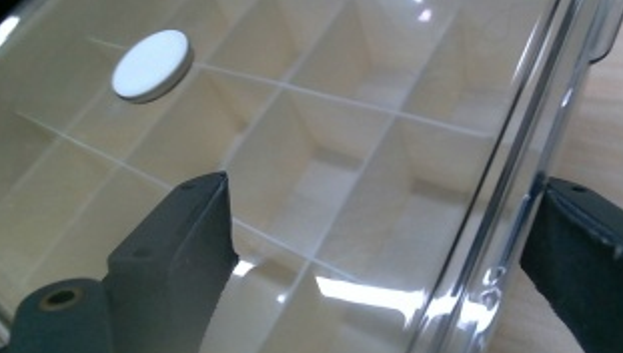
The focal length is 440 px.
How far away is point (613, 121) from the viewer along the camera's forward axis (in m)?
0.178

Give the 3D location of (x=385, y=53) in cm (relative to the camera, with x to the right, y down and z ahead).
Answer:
(3.9, -6.4, 22.4)

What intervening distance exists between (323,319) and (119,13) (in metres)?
0.238

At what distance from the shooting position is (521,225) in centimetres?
8.1

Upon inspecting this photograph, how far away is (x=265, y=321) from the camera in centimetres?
18.8

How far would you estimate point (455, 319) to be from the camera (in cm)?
7.6

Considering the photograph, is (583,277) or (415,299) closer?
(583,277)

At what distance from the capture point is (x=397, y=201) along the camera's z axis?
0.603ft

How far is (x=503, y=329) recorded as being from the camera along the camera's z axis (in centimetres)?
15.3

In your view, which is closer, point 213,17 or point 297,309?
point 297,309

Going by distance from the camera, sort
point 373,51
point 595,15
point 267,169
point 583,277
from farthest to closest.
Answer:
point 373,51 → point 267,169 → point 595,15 → point 583,277

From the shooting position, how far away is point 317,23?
23.8cm

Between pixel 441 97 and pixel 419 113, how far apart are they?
21 mm

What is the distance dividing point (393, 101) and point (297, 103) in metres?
0.053

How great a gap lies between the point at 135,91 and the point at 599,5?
0.533 feet

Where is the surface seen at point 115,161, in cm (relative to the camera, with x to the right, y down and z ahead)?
(-9.1, -0.7, 20.7)

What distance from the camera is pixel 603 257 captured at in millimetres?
70

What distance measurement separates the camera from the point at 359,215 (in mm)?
161

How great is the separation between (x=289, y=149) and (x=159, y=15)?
0.511 feet

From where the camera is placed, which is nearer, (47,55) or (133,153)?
(133,153)

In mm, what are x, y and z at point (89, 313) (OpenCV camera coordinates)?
(-31, 19, 63)

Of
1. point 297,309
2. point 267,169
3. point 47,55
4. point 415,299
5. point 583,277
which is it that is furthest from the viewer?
point 47,55

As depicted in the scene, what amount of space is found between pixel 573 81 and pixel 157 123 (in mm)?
177
